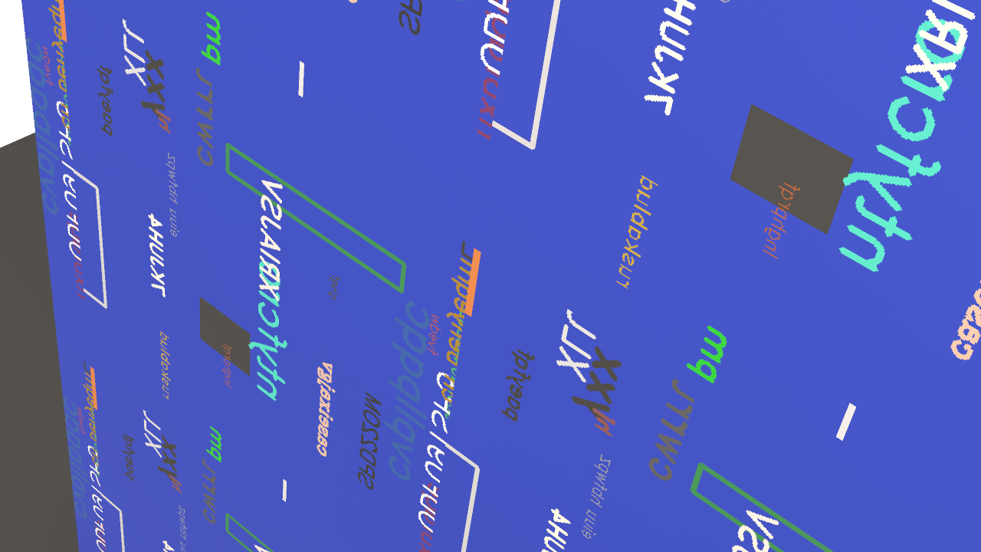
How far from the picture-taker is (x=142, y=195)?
0.853ft

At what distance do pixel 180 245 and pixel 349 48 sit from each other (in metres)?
0.070

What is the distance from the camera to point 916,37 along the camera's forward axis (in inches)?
5.76

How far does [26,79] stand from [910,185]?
4.993 ft

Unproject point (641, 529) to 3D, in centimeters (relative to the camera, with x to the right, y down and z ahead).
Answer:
(2.1, 3.6, 21.1)

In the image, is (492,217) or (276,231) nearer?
(492,217)

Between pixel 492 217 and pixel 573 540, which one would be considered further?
pixel 573 540

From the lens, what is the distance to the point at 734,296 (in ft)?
0.585

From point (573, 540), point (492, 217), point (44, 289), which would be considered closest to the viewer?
point (492, 217)

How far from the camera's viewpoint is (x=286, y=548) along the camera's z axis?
286 millimetres

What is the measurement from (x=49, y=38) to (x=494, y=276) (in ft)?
0.329

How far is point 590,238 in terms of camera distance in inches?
7.48

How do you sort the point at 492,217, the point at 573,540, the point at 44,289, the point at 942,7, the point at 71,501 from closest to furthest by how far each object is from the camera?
1. the point at 942,7
2. the point at 492,217
3. the point at 573,540
4. the point at 71,501
5. the point at 44,289

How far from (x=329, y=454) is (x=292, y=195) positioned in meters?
0.052

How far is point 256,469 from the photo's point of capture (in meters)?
0.279

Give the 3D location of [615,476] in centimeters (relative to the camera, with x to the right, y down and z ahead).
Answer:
(1.8, 2.8, 20.9)

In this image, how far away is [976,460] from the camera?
0.165m

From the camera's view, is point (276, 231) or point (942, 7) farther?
point (276, 231)

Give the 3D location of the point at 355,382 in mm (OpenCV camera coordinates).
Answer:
(-22, 17, 242)

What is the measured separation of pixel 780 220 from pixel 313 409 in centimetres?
11.1

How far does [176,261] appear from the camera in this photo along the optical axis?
0.263 m

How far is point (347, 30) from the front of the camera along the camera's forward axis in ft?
0.666

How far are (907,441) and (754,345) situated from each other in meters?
0.021
